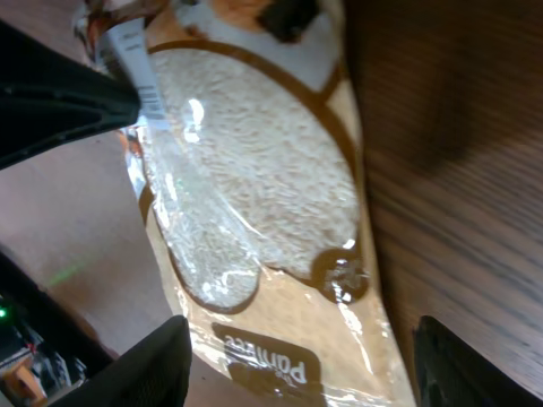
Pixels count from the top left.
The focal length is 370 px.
left-right and up-down from the tool axis to the packet	Left by 0.021 meters, then up by 0.036 meters.
end effector approach distance the packet	0.058 meters.
